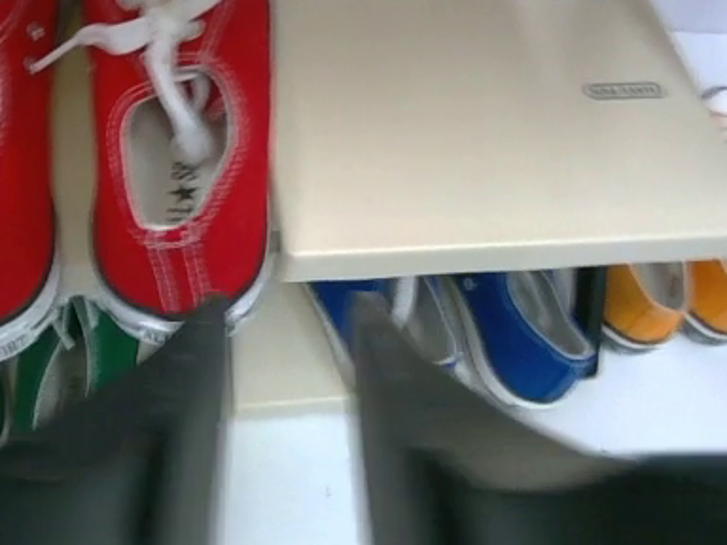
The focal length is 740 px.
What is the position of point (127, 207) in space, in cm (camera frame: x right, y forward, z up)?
(-7.5, 22.8, 2.1)

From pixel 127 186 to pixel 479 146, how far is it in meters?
0.175

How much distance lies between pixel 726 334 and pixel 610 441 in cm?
12.2

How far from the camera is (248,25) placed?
283 millimetres

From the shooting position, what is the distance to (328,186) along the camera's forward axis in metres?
0.317

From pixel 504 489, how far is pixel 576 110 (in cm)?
35.2

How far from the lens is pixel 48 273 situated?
9.47 inches

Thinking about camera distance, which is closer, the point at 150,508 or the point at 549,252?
the point at 150,508

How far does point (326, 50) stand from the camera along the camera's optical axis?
1.163 feet

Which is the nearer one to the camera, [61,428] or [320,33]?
[61,428]

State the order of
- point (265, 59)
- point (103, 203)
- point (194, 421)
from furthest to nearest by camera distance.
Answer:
point (265, 59) > point (103, 203) > point (194, 421)

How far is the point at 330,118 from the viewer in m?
0.335

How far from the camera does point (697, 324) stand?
580mm

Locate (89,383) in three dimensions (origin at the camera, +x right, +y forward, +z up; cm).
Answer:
(-15.3, 40.4, -6.2)

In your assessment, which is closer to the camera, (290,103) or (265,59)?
(265,59)

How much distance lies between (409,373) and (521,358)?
383 mm

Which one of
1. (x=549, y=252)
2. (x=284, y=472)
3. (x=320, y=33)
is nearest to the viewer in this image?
(x=549, y=252)

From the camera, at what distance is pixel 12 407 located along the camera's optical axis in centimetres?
41.1

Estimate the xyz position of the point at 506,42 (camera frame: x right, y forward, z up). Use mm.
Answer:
(73, 383, 119)

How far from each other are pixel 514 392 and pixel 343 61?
247mm

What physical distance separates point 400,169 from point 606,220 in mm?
95

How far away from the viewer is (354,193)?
1.046ft

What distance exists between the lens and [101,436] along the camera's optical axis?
7.8cm
